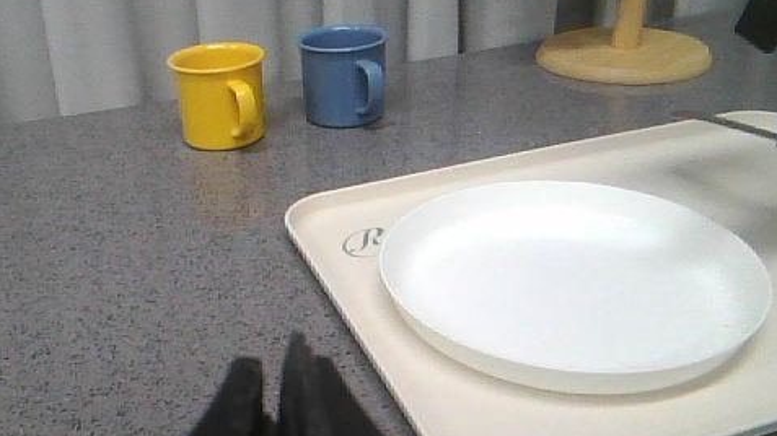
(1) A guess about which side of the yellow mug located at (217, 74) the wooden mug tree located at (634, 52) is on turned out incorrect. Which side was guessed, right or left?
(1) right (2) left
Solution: 2
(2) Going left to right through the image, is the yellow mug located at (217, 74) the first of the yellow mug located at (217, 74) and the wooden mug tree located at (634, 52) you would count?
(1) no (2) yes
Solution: 2
